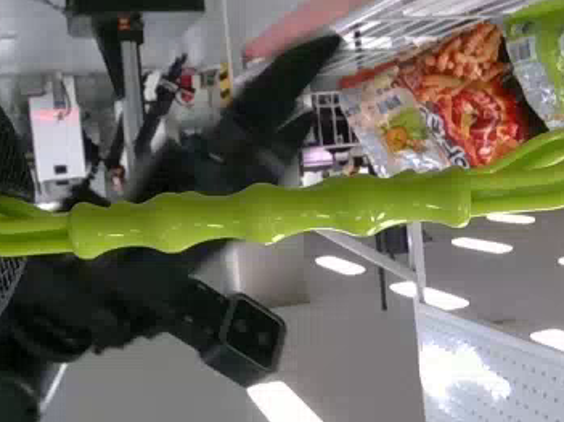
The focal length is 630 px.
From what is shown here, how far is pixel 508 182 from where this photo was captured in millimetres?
145

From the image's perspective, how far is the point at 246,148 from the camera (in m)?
0.309

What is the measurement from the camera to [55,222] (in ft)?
0.471

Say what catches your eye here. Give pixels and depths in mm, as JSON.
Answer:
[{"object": "basket handles", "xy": [280, 202], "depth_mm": 145}]

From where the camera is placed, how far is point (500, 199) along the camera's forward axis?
0.476 feet

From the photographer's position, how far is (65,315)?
1.261 feet

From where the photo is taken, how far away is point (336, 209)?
0.472ft
